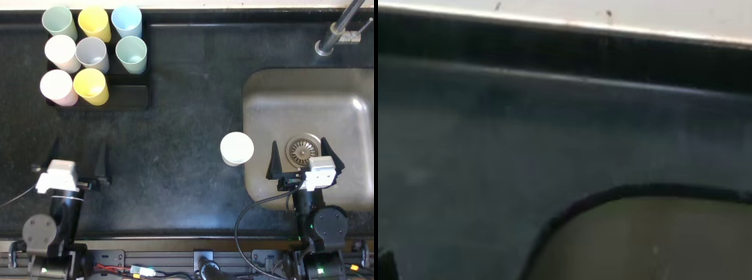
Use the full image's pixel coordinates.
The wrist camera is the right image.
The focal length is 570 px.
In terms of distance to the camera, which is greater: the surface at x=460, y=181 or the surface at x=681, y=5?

The surface at x=681, y=5.

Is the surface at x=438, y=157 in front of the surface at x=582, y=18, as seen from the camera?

Yes.

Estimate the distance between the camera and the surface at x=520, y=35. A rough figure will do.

About 50 centimetres.

